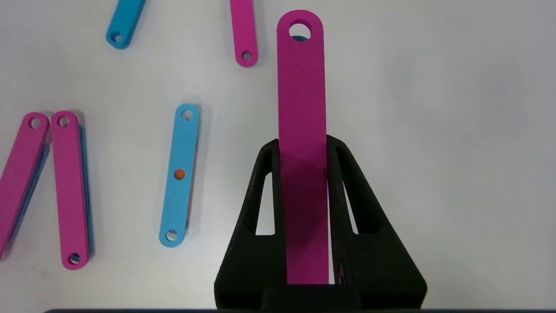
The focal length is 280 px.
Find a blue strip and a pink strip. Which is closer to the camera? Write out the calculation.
Blue strip: at (179, 174), depth ≈ 24.0 cm
Pink strip: at (301, 87), depth ≈ 12.6 cm
Compare the depths: 12.6 < 24.0
Closer: pink strip
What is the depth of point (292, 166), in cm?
12.5
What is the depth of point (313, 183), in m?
0.125
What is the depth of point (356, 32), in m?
0.270
